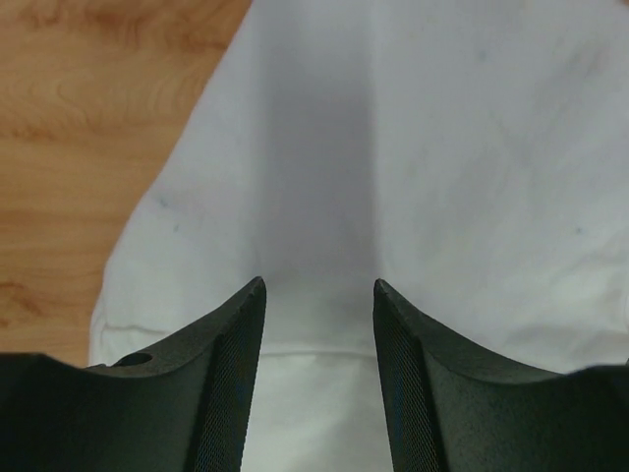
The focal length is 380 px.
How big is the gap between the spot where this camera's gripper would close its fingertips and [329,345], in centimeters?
3.7

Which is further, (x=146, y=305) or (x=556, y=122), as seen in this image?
(x=146, y=305)

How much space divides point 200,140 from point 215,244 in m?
0.042

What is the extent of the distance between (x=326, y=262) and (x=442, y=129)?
0.220 ft

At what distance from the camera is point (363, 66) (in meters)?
0.130

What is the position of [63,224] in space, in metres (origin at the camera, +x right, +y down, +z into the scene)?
(-0.109, -0.006, 0.160)

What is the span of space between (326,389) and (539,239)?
0.114 m

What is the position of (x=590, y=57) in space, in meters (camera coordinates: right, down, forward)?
(0.088, -0.059, 0.124)

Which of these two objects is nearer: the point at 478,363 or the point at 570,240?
the point at 478,363

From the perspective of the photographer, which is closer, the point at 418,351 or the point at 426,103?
the point at 418,351

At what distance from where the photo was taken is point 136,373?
0.200 ft

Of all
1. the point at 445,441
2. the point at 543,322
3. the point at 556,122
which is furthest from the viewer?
the point at 543,322

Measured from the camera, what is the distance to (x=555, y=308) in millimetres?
157

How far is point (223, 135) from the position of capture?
14.2cm

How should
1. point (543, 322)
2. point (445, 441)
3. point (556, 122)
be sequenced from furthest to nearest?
point (543, 322) → point (556, 122) → point (445, 441)

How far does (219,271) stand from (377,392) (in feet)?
0.304

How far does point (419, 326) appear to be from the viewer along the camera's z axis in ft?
0.317

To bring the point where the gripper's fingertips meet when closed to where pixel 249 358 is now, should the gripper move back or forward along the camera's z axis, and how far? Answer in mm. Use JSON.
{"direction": "back", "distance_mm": 33}

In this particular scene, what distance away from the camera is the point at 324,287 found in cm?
16.2

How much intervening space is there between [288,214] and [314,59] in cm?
5.7

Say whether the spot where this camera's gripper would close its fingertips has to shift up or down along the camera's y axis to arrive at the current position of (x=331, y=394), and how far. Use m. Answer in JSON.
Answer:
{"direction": "down", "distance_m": 0.054}

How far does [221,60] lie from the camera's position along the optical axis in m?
0.132

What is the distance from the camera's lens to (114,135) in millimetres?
145

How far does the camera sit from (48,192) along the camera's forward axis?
6.12 inches

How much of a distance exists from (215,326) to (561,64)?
136 millimetres

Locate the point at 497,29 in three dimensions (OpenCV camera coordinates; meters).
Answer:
(0.057, -0.068, 0.123)

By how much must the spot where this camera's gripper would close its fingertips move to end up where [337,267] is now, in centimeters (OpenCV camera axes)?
(0.8, -0.8, 0.9)
